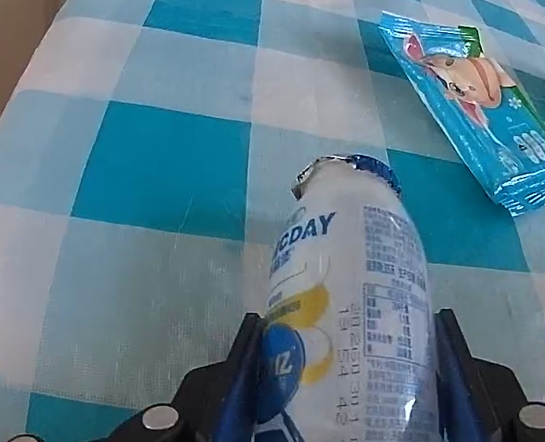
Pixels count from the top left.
Behind the surface at column 381, row 430, at a greater camera distance, sits the surface at column 193, row 274, by 6 cm.
The camera sees the surface at column 101, row 29 at a depth of 20 cm.
The surface at column 359, row 226 and the surface at column 14, row 280 sit about 10 cm from each other.
The surface at column 359, row 226 sits 11 cm from the camera.
The surface at column 14, row 280 lies at roughly 13 cm from the camera.
The range from the camera to the surface at column 242, row 401 is 9 cm.
From the lens, the surface at column 520, row 121 is about 21 cm away.
